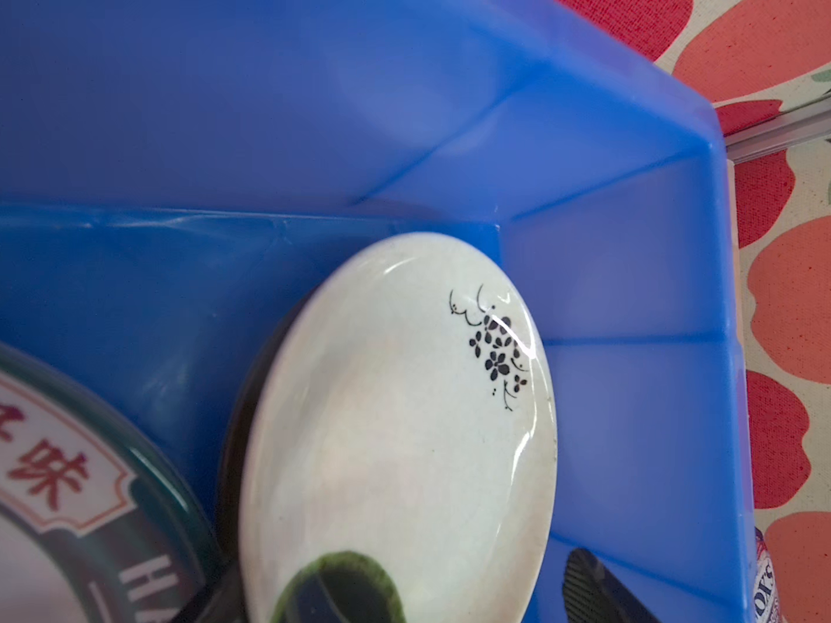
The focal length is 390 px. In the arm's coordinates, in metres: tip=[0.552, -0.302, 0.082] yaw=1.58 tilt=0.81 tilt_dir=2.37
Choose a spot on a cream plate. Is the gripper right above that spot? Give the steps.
Cream plate: at (397, 499)
Spot straight below the gripper: (349, 527)
Gap right in the picture ≈ 0.022 m
Gap up in the picture ≈ 0.003 m
Picture right, in the arm's axes = (cos(yaw), sin(yaw)) = (cos(1.58), sin(1.58)) = (-0.009, 1.000)
Picture up, in the arm's axes = (-sin(yaw), cos(yaw)) = (-1.000, -0.009)
Move = gap right * picture right + gap up * picture up = 0.022 * (-0.009, 1.000) + 0.003 * (-1.000, -0.009) = (-0.003, 0.022) m
Target = tip + move = (0.552, -0.302) + (-0.003, 0.022) = (0.549, -0.280) m
Length of the move = sqrt((-0.003)^2 + 0.022^2) = 0.022 m
Lined up (within 0.02 m)? 0.022 >= 0.02, so no
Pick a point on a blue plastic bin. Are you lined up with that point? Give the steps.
Blue plastic bin: at (475, 120)
Spot straight below the gripper: (349, 527)
Gap right in the picture ≈ 0.007 m
Gap up in the picture ≈ 0.100 m
Picture right, in the arm's axes = (cos(yaw), sin(yaw)) = (cos(1.58), sin(1.58)) = (-0.009, 1.000)
Picture up, in the arm's axes = (-sin(yaw), cos(yaw)) = (-1.000, -0.009)
Move = gap right * picture right + gap up * picture up = 0.007 * (-0.009, 1.000) + 0.100 * (-1.000, -0.009) = (-0.100, 0.006) m
Target = tip + move = (0.552, -0.302) + (-0.100, 0.006) = (0.452, -0.296) m
Length of the move = sqrt((-0.100)^2 + 0.006^2) = 0.100 m
Lined up (within 0.02 m)? 0.100 >= 0.02, so no
